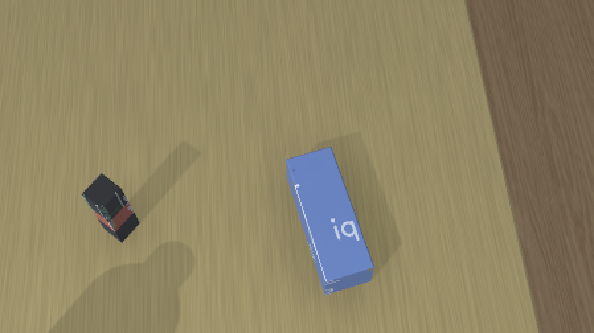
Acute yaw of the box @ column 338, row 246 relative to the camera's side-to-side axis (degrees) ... 73
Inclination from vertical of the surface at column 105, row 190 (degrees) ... 89
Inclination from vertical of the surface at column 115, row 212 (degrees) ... 0
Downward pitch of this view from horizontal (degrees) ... 66
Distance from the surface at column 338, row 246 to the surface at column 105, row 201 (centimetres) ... 15.5
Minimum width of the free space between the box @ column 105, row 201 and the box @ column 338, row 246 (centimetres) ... 11.2
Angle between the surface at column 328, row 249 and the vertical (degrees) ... 90
